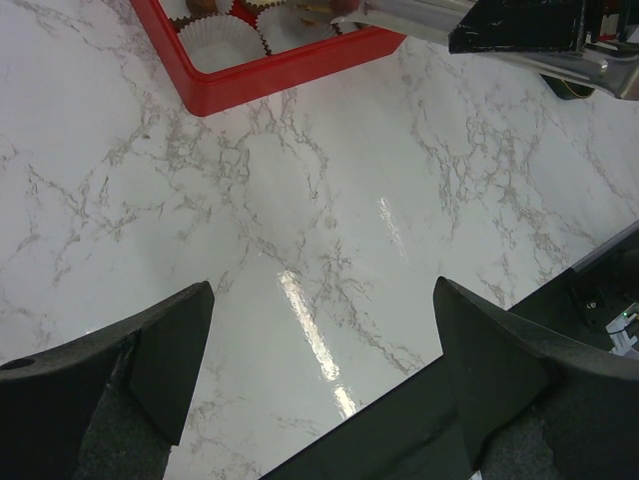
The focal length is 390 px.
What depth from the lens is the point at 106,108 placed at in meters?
0.320

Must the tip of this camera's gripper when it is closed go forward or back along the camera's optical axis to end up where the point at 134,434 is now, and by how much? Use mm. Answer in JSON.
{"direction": "back", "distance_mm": 60}

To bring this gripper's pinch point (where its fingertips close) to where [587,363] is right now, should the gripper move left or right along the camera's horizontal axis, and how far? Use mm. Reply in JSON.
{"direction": "right", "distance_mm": 50}

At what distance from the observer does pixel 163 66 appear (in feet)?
1.123

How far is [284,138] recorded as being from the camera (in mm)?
372

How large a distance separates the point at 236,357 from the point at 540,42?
0.995 ft

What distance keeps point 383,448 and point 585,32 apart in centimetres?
34.3

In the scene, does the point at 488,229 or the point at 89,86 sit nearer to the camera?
the point at 89,86

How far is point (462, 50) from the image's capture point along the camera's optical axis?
9.78 inches

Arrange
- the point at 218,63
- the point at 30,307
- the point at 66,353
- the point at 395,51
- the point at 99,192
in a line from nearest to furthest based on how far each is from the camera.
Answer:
the point at 66,353
the point at 30,307
the point at 99,192
the point at 218,63
the point at 395,51

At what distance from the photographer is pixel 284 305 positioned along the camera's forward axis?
1.136 feet

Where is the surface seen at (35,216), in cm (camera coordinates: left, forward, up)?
(21.7, 29.0, 1.9)

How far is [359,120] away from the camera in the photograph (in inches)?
15.95

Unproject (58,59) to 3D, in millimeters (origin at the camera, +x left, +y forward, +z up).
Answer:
(216, 314, 147)

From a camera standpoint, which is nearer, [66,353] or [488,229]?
[66,353]

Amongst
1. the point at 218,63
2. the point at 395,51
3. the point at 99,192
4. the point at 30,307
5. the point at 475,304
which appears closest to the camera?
the point at 475,304

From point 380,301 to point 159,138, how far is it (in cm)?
24.8

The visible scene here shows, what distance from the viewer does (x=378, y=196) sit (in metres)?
0.398

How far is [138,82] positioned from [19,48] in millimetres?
86

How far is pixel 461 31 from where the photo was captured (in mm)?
243

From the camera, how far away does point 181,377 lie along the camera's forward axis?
118 mm

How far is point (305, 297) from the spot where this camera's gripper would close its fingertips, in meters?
0.208

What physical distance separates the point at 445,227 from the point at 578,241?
8.07 inches

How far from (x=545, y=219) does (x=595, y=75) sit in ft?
0.931

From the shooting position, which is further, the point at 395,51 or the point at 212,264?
the point at 395,51

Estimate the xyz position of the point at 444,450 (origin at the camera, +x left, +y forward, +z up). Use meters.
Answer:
(-0.116, 0.375, -0.202)

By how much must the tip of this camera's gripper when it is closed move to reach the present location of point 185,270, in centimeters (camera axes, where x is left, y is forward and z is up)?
(11.3, 17.2, -0.5)
